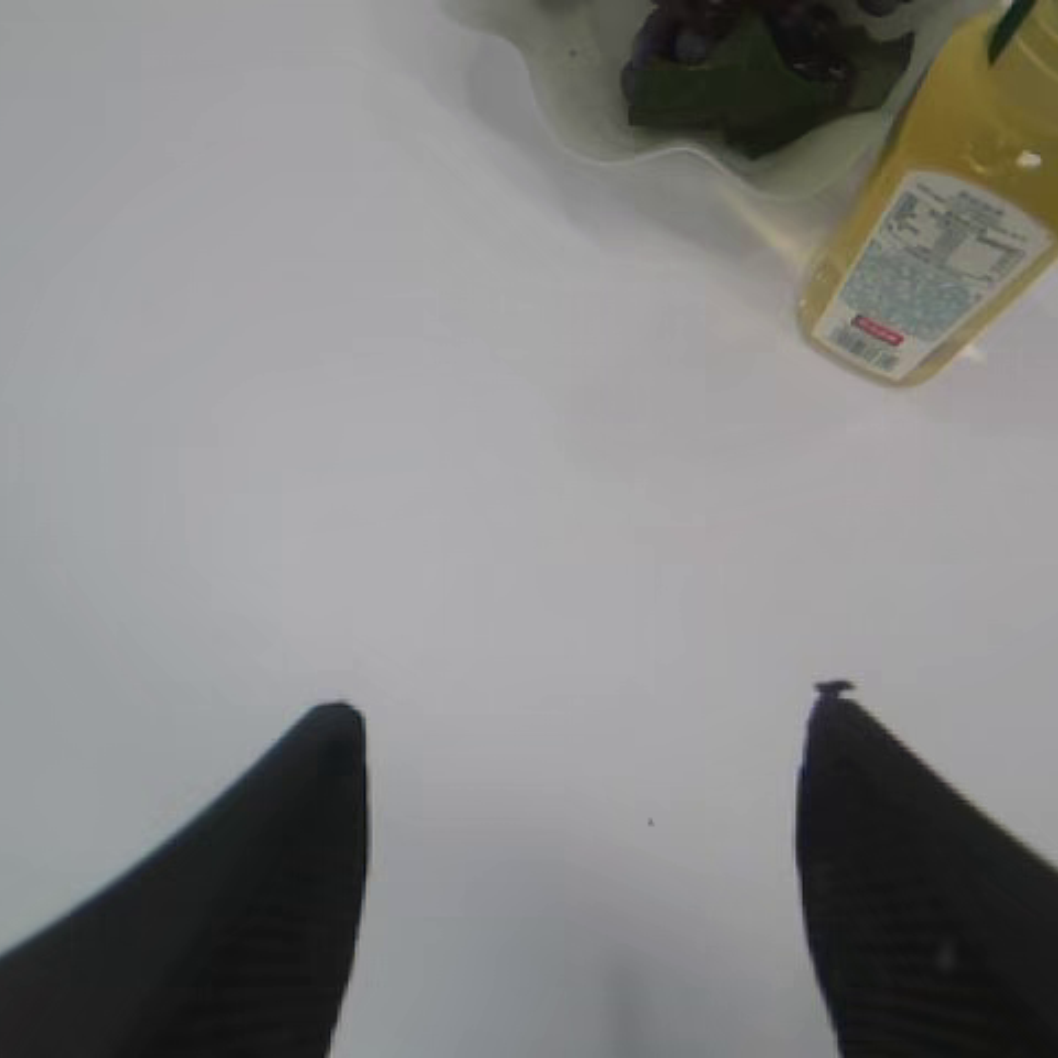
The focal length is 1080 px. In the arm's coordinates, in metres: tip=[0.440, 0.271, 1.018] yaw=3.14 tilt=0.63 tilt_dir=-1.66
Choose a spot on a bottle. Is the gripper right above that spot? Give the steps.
Bottle: pixel (1021, 133)
Spot straight below the gripper: (525, 782)
Error right in the image ≈ 0.118 m
Error up in the image ≈ 0.158 m
Image right, in the arm's axes = (cos(yaw), sin(yaw)) = (cos(3.14), sin(3.14)) = (-1.000, 0.002)
Image up, in the arm's axes = (-sin(yaw), cos(yaw)) = (-0.002, -1.000)
Move = error right × image right + error up × image up = 0.118 × (-1.000, 0.002) + 0.158 × (-0.002, -1.000) = (-0.118, -0.158) m
Goal = tip + move = (0.440, 0.271) + (-0.118, -0.158) = (0.322, 0.113) m
Length of the move = √((-0.118)² + (-0.158)²) = 0.197 m
Lined up (within 0.02 m)? 0.197 ≥ 0.02, so no
